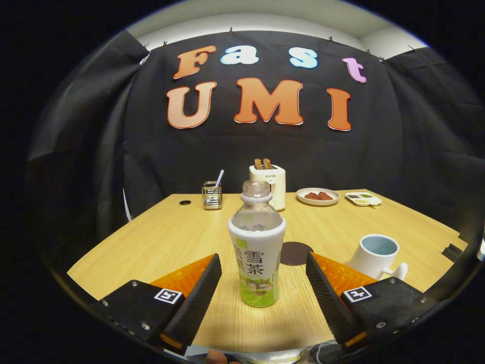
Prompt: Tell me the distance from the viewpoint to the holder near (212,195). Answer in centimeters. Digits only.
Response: 61.1

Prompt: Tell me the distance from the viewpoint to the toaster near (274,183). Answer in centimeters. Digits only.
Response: 55.5

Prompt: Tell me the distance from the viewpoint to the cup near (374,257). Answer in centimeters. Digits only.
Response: 19.7

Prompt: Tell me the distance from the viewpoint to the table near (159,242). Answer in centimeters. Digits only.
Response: 34.9

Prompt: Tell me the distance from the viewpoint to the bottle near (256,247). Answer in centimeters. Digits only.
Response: 14.3

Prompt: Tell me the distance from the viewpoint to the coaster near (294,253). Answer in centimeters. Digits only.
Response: 33.5

